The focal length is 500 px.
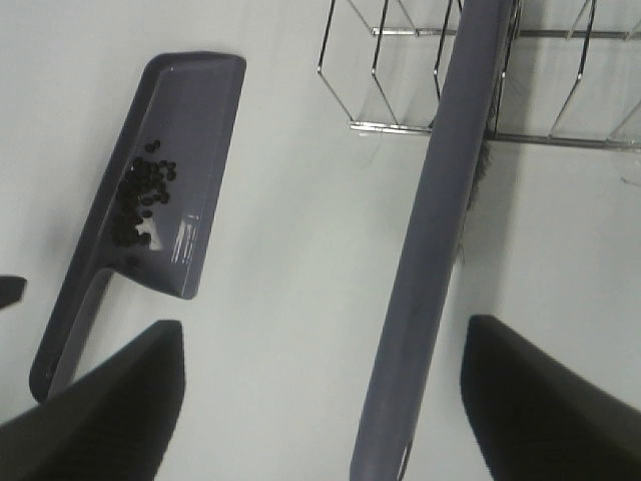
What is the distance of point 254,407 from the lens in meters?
0.415

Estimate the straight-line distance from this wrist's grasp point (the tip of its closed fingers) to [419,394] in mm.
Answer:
153

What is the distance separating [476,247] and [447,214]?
0.116m

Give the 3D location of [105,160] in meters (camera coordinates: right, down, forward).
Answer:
(-0.206, -0.060, 0.484)

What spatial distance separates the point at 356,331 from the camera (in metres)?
0.394

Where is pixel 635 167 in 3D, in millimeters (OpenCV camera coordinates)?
(216, -38, 347)

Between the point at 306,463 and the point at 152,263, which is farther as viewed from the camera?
the point at 152,263

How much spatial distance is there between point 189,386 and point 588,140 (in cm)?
37.1

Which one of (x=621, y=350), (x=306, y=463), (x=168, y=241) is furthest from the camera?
(x=168, y=241)

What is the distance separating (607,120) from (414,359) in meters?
0.232

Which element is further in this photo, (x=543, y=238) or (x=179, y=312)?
(x=179, y=312)

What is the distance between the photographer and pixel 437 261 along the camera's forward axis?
0.867 feet

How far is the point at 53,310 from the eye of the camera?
47.4 cm

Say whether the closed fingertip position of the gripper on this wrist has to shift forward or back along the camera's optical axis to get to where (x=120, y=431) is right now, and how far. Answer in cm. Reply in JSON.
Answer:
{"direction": "back", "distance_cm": 3.6}

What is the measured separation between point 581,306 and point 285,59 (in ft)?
0.994

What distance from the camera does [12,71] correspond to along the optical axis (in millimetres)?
531

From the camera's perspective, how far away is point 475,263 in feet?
1.222

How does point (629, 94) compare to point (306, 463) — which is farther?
point (306, 463)

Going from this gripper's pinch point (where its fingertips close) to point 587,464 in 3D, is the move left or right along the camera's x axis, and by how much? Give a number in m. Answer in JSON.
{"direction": "right", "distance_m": 0.036}

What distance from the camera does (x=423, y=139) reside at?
394 millimetres

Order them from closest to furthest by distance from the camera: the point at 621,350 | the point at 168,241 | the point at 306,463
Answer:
the point at 621,350, the point at 306,463, the point at 168,241

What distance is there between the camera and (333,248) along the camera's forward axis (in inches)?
16.01

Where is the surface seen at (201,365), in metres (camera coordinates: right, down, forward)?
(-0.103, 0.122, 0.434)

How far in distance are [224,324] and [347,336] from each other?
0.356ft

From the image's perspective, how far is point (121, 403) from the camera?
0.277 ft

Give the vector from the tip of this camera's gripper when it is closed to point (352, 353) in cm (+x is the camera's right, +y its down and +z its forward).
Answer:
(2.4, 7.1, 27.4)

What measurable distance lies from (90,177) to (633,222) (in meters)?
0.460
